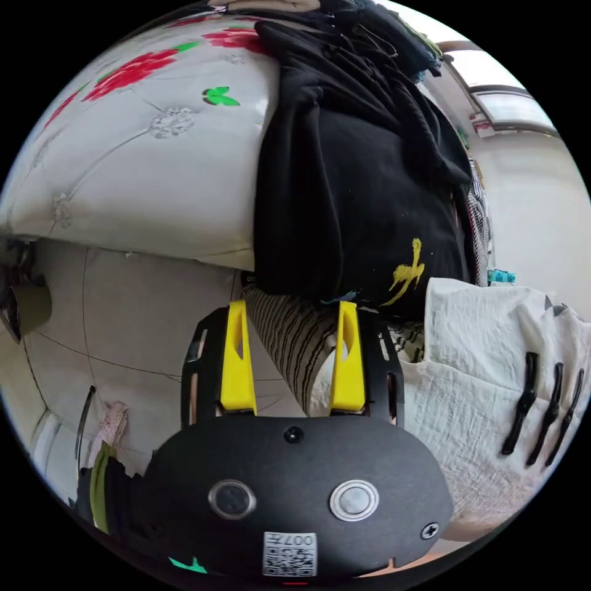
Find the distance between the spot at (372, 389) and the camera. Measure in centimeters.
6.6 centimeters
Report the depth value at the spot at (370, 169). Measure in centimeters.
15.3 centimeters
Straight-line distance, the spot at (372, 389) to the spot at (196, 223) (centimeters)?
16.4 centimeters
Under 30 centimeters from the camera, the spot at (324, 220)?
Yes
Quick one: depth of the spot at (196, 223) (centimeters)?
11.9 centimeters
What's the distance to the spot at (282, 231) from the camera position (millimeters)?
145 millimeters
